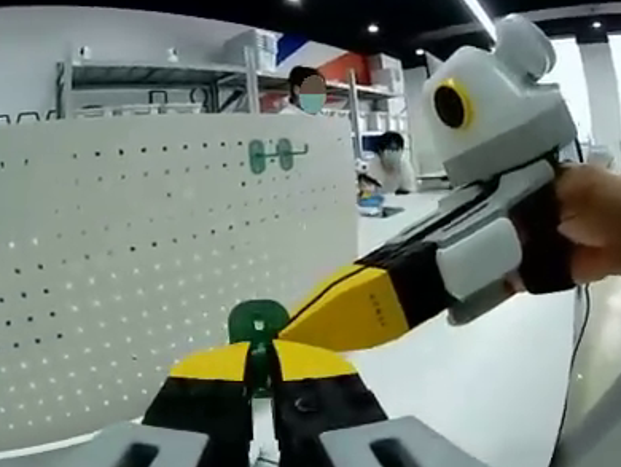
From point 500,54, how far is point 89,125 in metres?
0.343

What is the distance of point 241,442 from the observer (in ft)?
0.198

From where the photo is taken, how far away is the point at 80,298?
28.2 cm

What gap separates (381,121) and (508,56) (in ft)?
13.878

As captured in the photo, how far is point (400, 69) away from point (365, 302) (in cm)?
561.9

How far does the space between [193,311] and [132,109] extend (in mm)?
2055

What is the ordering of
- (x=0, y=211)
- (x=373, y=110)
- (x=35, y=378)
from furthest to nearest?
1. (x=373, y=110)
2. (x=35, y=378)
3. (x=0, y=211)

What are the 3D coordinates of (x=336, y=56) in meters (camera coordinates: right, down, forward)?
(0.445, -2.469, 4.305)

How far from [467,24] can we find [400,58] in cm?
138.5

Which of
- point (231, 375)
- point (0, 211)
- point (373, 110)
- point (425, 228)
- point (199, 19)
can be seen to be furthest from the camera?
point (373, 110)

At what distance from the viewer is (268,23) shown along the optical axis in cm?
335.8

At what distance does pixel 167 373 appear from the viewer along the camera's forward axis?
0.367 metres

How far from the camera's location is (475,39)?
4.452 meters

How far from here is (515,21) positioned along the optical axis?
12.3 cm

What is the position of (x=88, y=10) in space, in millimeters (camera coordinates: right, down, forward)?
(-1831, -1855, 1907)

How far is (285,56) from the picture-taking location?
11.854ft

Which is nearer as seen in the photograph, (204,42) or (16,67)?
(16,67)

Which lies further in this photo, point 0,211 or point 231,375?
point 0,211

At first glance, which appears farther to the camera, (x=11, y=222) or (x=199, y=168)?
(x=199, y=168)

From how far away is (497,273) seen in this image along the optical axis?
11.1cm

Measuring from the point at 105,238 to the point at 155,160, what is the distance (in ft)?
0.328

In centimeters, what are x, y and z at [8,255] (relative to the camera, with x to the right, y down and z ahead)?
(-27.8, 3.4, 22.2)

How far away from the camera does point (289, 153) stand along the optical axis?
1.537 ft
